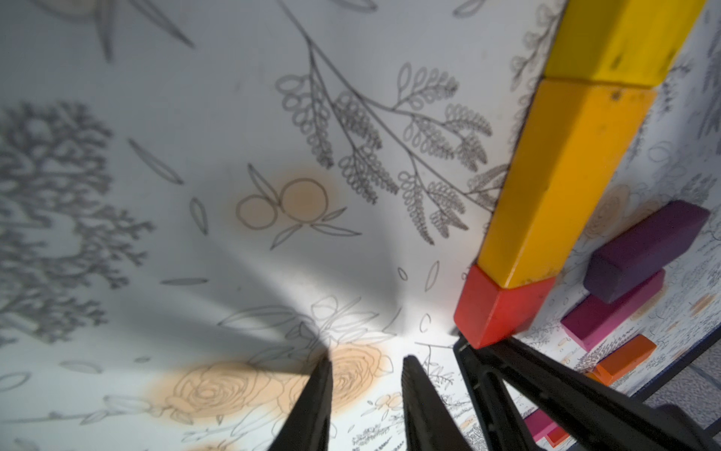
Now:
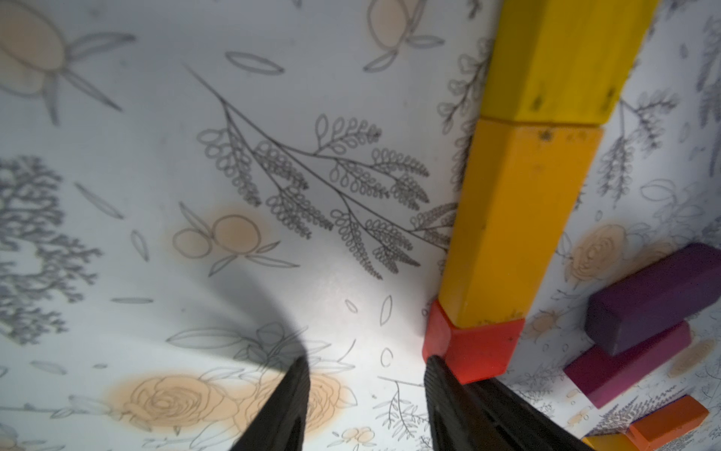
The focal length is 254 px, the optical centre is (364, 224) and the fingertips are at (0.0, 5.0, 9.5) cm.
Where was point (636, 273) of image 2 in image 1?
[630, 229]
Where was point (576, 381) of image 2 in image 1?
[571, 330]
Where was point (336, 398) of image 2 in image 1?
[375, 367]
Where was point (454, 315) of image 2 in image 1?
[502, 276]
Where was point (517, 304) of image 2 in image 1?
[554, 263]
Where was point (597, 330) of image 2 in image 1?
[596, 281]
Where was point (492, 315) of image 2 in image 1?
[533, 274]
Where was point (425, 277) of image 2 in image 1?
[470, 241]
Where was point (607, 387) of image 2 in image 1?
[598, 331]
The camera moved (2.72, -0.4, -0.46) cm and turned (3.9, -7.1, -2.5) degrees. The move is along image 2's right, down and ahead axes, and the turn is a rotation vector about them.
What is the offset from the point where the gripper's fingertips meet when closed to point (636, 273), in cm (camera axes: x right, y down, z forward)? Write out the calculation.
In image 1: (630, 229)
Lens distortion: small
Without the rotation = (630, 229) rotated by (-3.9, 7.1, 2.5) degrees = (707, 263)
Parallax in x = 707 - 636 = 71 px
Pixels from centre = 707 - 364 = 343 px
Depth = (focal length * move right - pixels from centre * move ahead) / parallax = (254 * 2.72 - 343 * (-0.46)) / 71 = (690.88 - (-157.78)) / 71 = 848.66 / 71 = 12.0 cm
Right of the camera = (x - centre x) * depth / focal length = (636 - 364) * 12.0 / 254 = 12.9 cm
Down from the camera = (y - centre y) * depth / focal length = (273 - 224) * 12.0 / 254 = 2.3 cm
From the fingertips = (right, down, depth) - fingertips = (12.9, 2.3, 12.0) - (0.0, 5.0, 9.5) = (12.9, -2.7, 2.5) cm
Would the fingertips close on that exact spot? no
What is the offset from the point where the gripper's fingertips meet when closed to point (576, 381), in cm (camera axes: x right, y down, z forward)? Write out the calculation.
In image 1: (571, 330)
Lens distortion: small
Without the rotation = (571, 330) rotated by (-3.9, 7.1, 2.5) degrees = (632, 377)
Parallax in x = 632 - 576 = 56 px
Pixels from centre = 632 - 364 = 268 px
Depth = (focal length * move right - pixels from centre * move ahead) / parallax = (254 * 2.72 - 268 * (-0.46)) / 56 = (690.88 - (-123.28)) / 56 = 814.16 / 56 = 14.5 cm
Right of the camera ≈ 12.2 cm
Down from the camera ≈ 8.4 cm
From the fingertips = (right, down, depth) - fingertips = (12.2, 8.4, 14.5) - (0.0, 5.0, 9.5) = (12.2, 3.4, 5.0) cm
Would the fingertips close on that exact spot? no
